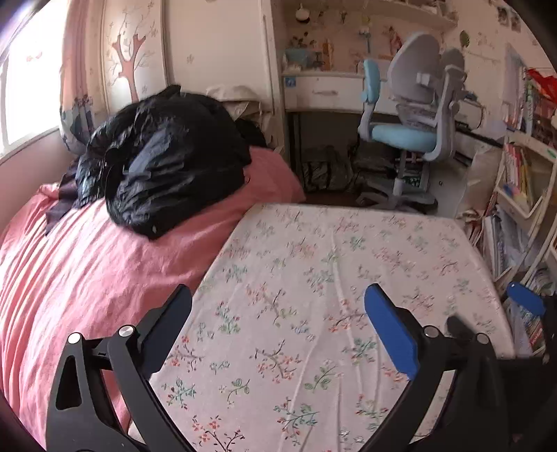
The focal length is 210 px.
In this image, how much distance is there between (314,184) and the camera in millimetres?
1405

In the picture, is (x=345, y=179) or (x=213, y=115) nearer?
(x=213, y=115)

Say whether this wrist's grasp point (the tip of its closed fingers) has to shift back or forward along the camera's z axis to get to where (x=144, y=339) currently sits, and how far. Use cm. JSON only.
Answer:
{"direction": "back", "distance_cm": 6.9}

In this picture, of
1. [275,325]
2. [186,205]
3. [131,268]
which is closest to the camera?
[275,325]

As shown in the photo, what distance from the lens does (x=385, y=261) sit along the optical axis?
0.315 m

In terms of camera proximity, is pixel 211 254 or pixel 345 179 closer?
pixel 211 254

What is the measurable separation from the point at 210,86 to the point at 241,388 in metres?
1.245

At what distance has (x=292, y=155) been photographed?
1.222 m

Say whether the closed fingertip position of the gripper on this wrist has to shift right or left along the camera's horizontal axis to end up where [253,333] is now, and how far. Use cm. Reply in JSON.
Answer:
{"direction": "left", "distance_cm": 2.8}

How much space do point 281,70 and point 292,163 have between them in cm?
57.9

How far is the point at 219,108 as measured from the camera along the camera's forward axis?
1.984 ft

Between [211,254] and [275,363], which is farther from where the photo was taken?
[211,254]

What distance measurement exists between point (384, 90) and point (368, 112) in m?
0.339

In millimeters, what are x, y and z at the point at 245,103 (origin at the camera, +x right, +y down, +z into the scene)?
(-140, -555, 849)

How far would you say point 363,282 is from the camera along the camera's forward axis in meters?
0.289

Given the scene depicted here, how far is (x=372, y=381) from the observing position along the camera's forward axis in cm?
17.0

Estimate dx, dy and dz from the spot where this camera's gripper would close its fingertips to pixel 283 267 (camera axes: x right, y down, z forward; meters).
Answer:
(0.011, 0.029, 0.197)

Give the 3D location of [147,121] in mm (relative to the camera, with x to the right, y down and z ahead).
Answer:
(-347, -282, 448)

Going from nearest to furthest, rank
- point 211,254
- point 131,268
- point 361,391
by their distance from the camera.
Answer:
point 361,391 → point 131,268 → point 211,254

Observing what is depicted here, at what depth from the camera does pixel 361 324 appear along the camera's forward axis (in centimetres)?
23.3

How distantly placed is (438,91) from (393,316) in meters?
0.803

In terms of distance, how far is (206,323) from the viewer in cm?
24.7

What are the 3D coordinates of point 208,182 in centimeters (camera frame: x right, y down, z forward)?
(-14.3, -9.2, 42.8)

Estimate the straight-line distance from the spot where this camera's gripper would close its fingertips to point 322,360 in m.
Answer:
0.144

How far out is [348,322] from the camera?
24.0 centimetres

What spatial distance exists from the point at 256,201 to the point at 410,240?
354mm

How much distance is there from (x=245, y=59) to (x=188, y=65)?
0.349 metres
